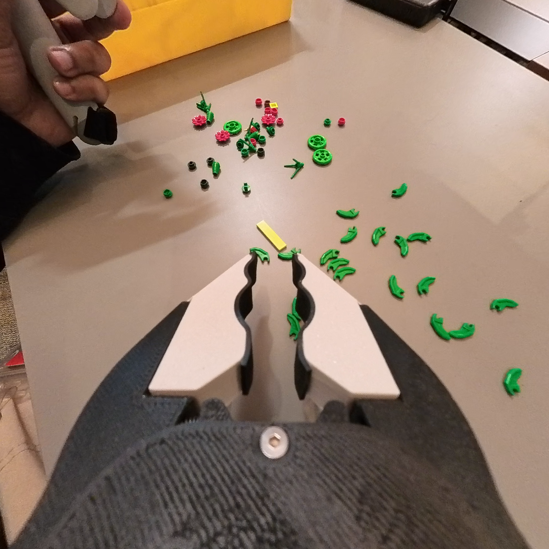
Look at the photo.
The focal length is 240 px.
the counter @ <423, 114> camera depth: 26cm
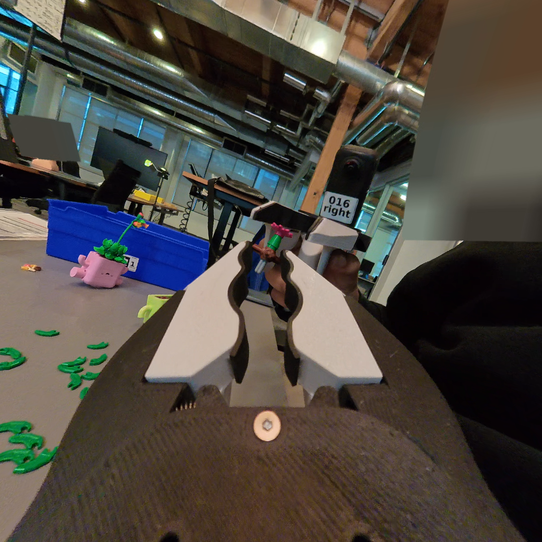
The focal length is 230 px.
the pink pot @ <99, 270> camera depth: 36cm
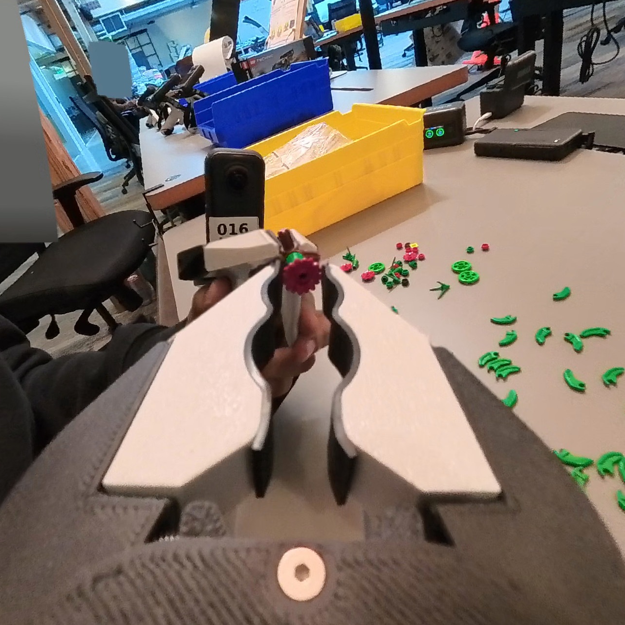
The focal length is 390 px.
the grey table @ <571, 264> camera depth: 37cm
